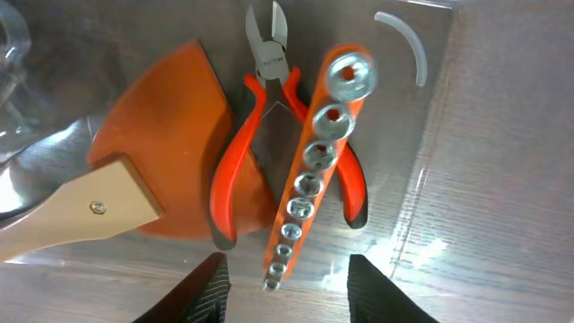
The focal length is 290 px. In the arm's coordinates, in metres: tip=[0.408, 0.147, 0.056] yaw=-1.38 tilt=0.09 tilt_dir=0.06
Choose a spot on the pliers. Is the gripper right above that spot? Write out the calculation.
Pliers: at (272, 70)
Spot straight below the gripper: (283, 186)
Error right in the picture ≈ -0.005 m
Error up in the picture ≈ 0.059 m
Picture right, in the arm's axes = (cos(yaw), sin(yaw)) = (cos(-1.38), sin(-1.38)) = (0.190, -0.982)
Picture up, in the arm's axes = (-sin(yaw), cos(yaw)) = (0.982, 0.190)
Move = error right * picture right + error up * picture up = -0.005 * (0.190, -0.982) + 0.059 * (0.982, 0.190) = (0.057, 0.016) m
Target = tip + move = (0.408, 0.147) + (0.057, 0.016) = (0.465, 0.163) m
Distance to move = sqrt(0.057^2 + 0.016^2) = 0.059 m
Lined up (within 0.02 m)? 0.059 >= 0.02, so no
